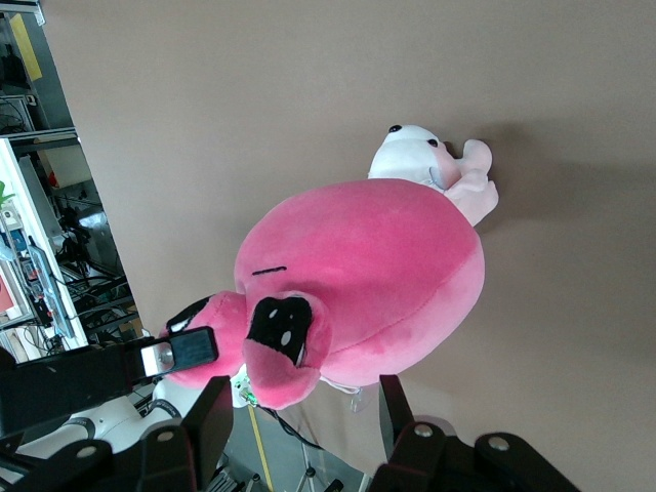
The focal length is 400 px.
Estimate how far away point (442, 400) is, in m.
0.693
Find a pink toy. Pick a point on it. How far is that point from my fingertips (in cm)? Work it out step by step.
Where the fingertips would meet: at (304, 392), depth ≈ 16.4 cm
Pink toy: at (359, 274), depth ≈ 22.1 cm
Forward = object depth − fingertip depth = 22.1 − 16.4 = 5.7 cm
Right of the fingertips ≈ 2.7 cm
Down from the fingertips ≈ -4.5 cm
Straight-line distance = √(forward² + right² + down²) = √(5.7² + 2.7² + (-4.5)²) = 7.7 cm
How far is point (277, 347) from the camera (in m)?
0.185
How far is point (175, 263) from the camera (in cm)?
118.5
